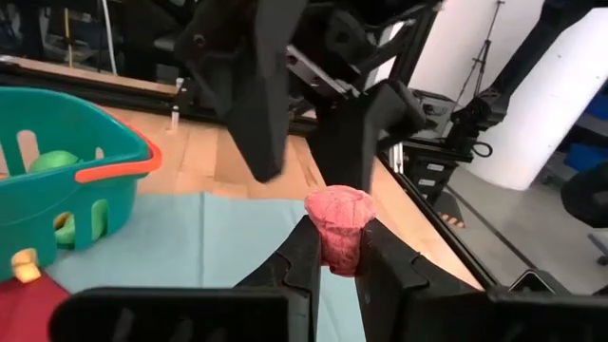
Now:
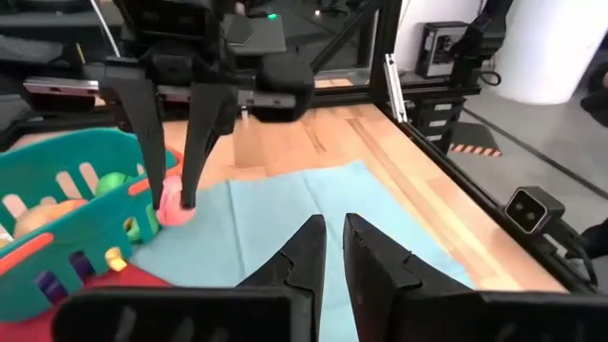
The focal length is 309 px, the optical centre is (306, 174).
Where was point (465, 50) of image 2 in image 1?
[469, 117]
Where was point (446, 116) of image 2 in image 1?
[437, 177]
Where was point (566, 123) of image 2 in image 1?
[524, 210]
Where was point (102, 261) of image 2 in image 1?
[6, 265]
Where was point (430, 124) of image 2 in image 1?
[420, 182]
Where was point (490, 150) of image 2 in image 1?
[455, 220]
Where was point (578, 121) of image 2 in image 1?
[534, 209]
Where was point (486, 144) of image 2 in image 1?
[453, 214]
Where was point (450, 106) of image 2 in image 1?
[442, 168]
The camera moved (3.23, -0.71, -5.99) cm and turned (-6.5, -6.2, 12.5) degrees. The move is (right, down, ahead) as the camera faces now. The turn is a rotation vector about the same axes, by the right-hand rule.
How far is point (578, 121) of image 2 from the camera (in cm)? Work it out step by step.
Match in image 1: (534, 209)
Lens distortion: small
Corrected for the turn = (534, 209) rotated by (6.5, 6.2, -12.5) degrees = (589, 117)
Disparity in x = 589 − 578 = 11 px
Pixels from centre = 589 − 306 = 283 px
Depth = (focal length × move right − pixels from centre × move ahead) / disparity = (309 × 3.23 − 283 × (-5.99)) / 11 = (998.07 − (-1695.17)) / 11 = 2693.24 / 11 = 244.8 cm
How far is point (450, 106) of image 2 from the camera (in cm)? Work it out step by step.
Match in image 1: (442, 168)
Lens distortion: small
Corrected for the turn = (442, 168) rotated by (6.5, 6.2, -12.5) degrees = (477, 96)
Disparity in x = 477 − 450 = 27 px
Pixels from centre = 477 − 306 = 171 px
Depth = (focal length × move right − pixels from centre × move ahead) / disparity = (309 × 3.23 − 171 × (-5.99)) / 27 = (998.07 − (-1024.29)) / 27 = 2022.36 / 27 = 74.9 cm
